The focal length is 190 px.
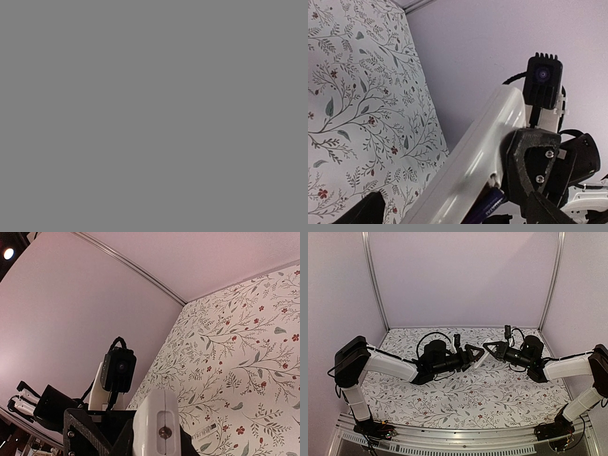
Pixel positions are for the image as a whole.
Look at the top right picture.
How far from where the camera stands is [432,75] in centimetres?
67.6

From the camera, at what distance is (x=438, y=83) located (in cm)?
67.2

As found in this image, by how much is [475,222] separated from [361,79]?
324 mm

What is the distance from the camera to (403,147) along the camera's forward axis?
390mm

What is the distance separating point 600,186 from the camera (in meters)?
0.300

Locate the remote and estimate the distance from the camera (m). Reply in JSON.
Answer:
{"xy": [467, 168], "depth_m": 0.084}

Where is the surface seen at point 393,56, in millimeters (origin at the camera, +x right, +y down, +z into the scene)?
(-165, -142, 465)

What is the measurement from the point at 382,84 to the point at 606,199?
1.735ft

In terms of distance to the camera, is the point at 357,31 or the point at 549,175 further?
the point at 357,31

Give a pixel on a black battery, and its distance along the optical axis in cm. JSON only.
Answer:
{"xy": [489, 205], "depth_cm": 9.0}

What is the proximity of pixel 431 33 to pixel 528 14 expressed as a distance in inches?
13.94

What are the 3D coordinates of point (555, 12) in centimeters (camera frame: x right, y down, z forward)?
(33.7, -34.0, 54.8)

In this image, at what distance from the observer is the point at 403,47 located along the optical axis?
1.757 feet

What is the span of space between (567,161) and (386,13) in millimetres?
563

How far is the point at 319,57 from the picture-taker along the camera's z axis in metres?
0.238

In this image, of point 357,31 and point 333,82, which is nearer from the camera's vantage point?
point 333,82

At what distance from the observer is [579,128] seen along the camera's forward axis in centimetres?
55.6

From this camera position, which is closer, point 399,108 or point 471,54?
point 399,108

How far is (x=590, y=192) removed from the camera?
0.285m
